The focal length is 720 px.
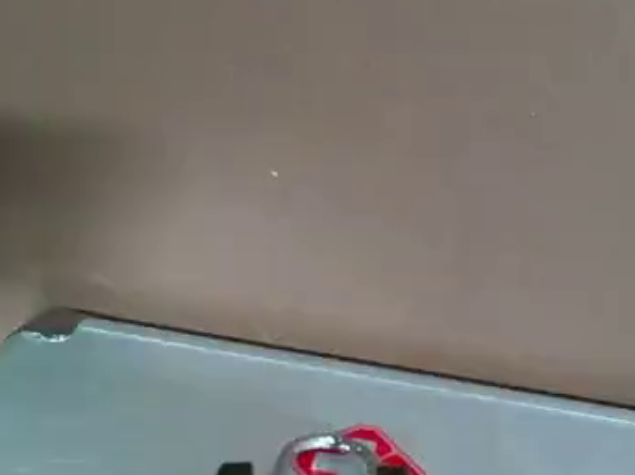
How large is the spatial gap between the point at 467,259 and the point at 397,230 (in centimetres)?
2.3

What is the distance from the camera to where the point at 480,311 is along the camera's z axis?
0.221 metres

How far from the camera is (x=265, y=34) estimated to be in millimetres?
203

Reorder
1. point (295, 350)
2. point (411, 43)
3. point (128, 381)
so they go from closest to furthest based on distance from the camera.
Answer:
point (411, 43)
point (128, 381)
point (295, 350)

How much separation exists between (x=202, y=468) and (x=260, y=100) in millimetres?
104

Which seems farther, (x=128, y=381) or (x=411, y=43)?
(x=128, y=381)

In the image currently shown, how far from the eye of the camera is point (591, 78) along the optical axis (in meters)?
0.186

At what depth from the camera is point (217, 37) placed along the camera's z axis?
20.7 cm

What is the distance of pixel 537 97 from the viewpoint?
0.192 m

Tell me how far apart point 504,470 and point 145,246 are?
0.437 feet

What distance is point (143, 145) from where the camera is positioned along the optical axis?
22.6 cm

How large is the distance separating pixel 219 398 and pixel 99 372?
0.129ft

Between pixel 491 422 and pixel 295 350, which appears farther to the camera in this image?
pixel 295 350

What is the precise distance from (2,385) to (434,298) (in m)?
0.132

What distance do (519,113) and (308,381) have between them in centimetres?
10.2

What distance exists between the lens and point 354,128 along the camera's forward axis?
0.208 m

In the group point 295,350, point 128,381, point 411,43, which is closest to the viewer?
point 411,43

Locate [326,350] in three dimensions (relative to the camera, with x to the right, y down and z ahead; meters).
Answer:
(0.003, 0.038, 0.241)

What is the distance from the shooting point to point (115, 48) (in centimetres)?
21.5

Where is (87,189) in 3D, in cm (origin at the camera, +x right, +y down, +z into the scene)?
(-7.4, -1.5, 23.7)

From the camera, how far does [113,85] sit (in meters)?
0.220

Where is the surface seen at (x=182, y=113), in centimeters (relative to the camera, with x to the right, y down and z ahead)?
(-4.0, -3.7, 21.9)
